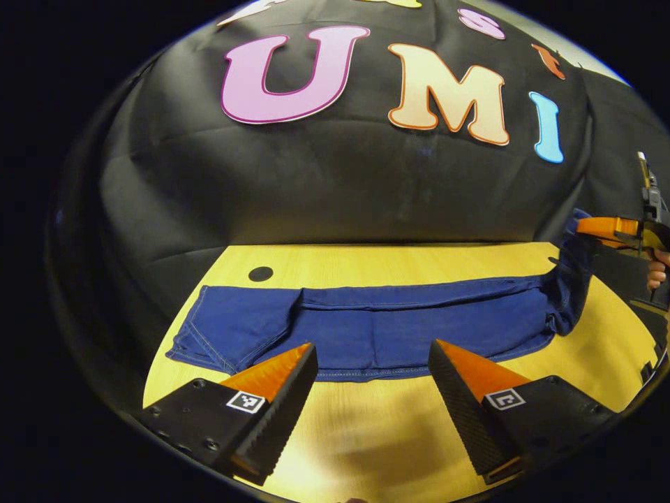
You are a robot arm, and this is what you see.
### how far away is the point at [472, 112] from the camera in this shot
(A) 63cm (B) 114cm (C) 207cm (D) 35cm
D

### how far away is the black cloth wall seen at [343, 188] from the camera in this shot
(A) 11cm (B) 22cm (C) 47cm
C

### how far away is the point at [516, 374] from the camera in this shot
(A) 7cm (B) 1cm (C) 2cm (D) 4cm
A

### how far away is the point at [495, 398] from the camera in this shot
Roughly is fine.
5cm

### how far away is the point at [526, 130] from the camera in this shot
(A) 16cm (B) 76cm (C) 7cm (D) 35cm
D

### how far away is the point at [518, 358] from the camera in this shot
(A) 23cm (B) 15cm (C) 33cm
A

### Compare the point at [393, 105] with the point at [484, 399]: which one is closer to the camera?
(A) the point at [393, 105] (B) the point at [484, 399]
B

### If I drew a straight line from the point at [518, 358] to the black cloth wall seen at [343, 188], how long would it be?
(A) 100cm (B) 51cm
B

